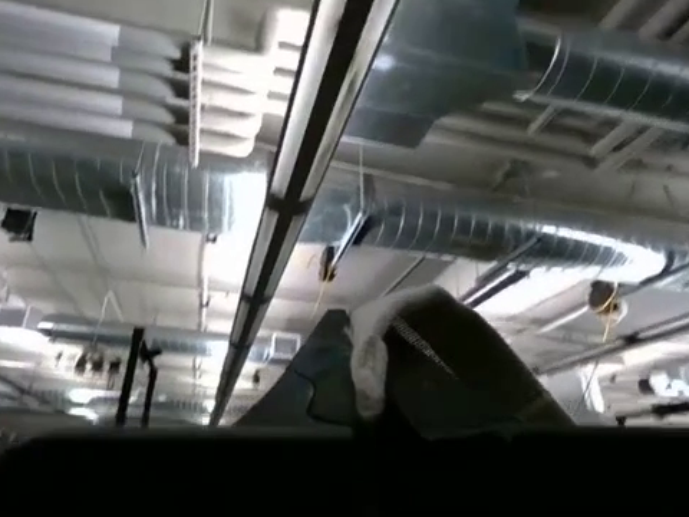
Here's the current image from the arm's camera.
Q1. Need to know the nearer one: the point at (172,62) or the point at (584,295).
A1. I'd say the point at (172,62).

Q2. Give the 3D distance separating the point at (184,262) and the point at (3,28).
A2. I'd say 2.90 m.

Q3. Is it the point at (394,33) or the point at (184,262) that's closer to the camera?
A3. The point at (394,33) is closer to the camera.

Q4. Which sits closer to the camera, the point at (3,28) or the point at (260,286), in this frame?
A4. The closer one is the point at (3,28).

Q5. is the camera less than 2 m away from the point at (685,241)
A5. No.

